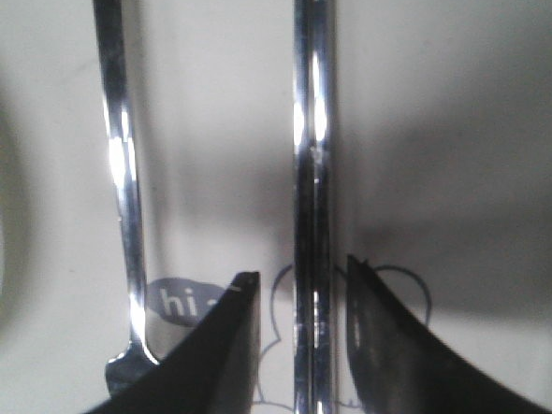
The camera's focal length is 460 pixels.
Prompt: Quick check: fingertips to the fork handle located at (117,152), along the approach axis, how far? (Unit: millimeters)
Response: 25 mm in the pointing direction.

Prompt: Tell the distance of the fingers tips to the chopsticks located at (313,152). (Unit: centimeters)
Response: The gap is 3.9 cm.

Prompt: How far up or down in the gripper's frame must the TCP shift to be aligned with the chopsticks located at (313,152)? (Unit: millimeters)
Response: The gripper should go 35 mm up.

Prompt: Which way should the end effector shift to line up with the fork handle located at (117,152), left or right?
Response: Left, I think.

